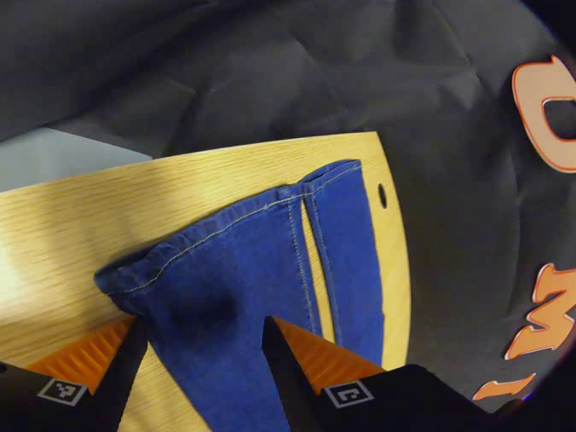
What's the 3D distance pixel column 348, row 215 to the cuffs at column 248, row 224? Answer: approx 8 inches
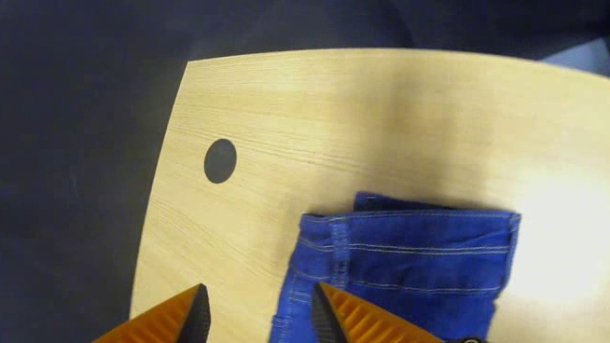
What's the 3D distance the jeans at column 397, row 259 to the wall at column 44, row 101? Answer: approx 16 inches
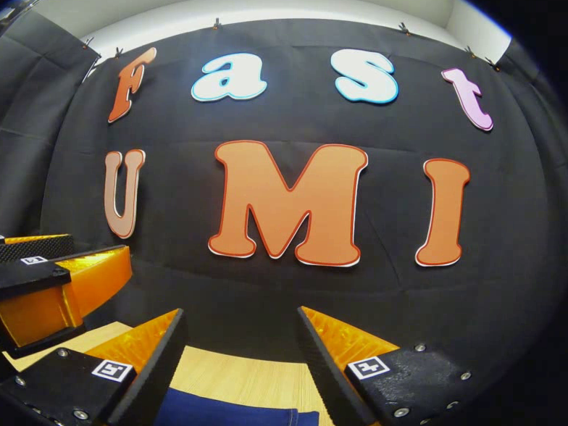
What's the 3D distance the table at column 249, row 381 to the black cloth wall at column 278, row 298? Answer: approx 13 inches
